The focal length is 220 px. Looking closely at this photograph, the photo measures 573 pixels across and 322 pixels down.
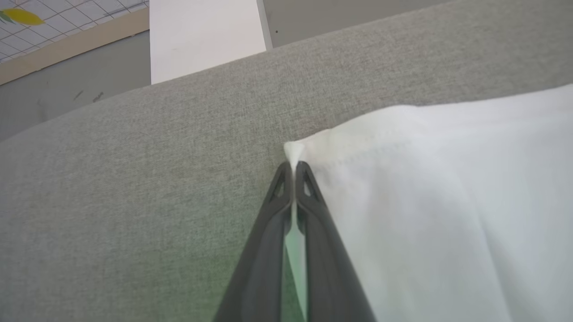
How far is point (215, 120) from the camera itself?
0.13m

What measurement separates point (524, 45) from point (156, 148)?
0.694 ft

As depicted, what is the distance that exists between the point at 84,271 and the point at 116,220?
1.37 inches

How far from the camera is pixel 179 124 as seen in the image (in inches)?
5.20

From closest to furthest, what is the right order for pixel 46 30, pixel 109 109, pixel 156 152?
pixel 156 152 → pixel 109 109 → pixel 46 30

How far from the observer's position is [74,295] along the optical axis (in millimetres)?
118

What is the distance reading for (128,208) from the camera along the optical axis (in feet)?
0.41

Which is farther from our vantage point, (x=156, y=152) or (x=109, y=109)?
(x=109, y=109)

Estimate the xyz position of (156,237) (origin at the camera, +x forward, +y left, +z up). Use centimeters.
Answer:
(11.5, 6.9, -4.6)

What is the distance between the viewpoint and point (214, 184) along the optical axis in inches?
4.61

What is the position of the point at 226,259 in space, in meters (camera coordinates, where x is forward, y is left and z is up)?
(0.104, 0.028, -0.051)

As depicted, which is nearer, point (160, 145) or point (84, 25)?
point (160, 145)

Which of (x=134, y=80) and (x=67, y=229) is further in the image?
(x=134, y=80)

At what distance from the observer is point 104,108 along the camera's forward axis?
0.516ft

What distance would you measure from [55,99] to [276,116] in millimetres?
924

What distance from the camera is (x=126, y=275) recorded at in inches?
4.46

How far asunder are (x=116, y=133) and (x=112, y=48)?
2.392 feet

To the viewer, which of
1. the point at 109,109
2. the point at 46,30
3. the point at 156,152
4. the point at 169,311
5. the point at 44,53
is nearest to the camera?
the point at 169,311

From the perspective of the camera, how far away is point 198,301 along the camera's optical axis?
0.10m

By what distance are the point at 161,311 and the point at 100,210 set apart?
0.233ft

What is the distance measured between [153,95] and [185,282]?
121 millimetres

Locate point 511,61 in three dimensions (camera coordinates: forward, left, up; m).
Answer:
(0.104, -0.115, 0.046)

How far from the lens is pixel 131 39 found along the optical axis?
0.64m
